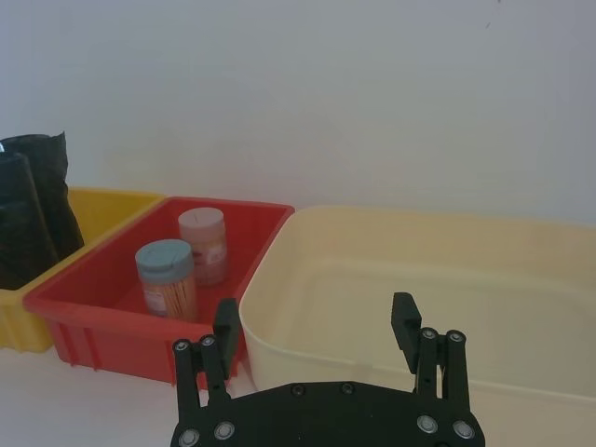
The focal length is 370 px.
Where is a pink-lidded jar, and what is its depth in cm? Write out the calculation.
Position in the image: (201, 225)
Opposite edges: (199, 208), (210, 284)
Size in the image = sqrt((210 - 199)^2 + (284 - 208)^2) = 77 px
Physical size ≈ 8.9 cm
Depth = focal length * physical size / size in the image = 370 * 8.9 / 77 = 42.8 cm
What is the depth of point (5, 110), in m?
0.59
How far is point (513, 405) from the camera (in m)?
0.21
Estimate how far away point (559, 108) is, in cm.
43.7
